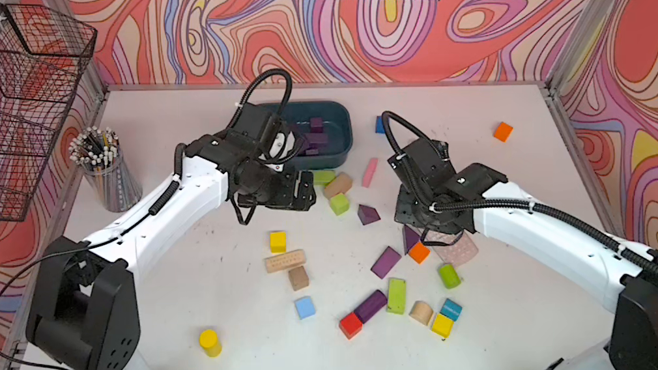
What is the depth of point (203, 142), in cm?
62.7
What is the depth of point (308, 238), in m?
0.95
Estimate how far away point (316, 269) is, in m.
0.92
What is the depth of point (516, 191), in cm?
58.3
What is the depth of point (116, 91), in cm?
124.5
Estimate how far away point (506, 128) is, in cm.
111.5
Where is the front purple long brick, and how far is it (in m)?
(376, 299), 0.861 m
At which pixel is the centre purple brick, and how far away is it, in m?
(389, 258), 0.926 m
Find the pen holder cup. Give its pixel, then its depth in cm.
(98, 154), 86.8 cm
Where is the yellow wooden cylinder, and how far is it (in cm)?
(209, 339), 78.8 cm
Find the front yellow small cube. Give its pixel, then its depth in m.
(442, 326), 0.846 m
